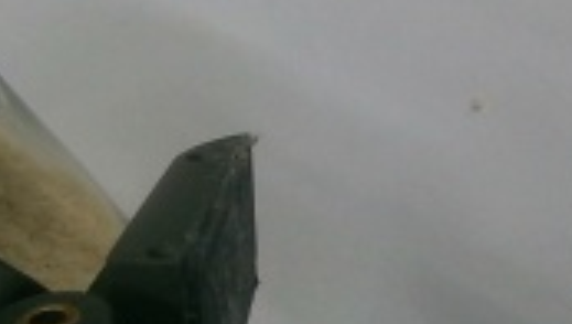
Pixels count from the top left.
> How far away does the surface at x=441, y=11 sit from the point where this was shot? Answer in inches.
Around 7.2 inches.
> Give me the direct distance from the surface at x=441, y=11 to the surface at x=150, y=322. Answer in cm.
13.4 centimetres or so.
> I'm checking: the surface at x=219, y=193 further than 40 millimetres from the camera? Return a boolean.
true
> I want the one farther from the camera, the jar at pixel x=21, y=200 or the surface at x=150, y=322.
The jar at pixel x=21, y=200, it's more distant.
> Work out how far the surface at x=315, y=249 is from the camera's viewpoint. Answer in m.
About 0.157 metres.
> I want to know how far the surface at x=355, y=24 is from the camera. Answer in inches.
7.4 inches from the camera.
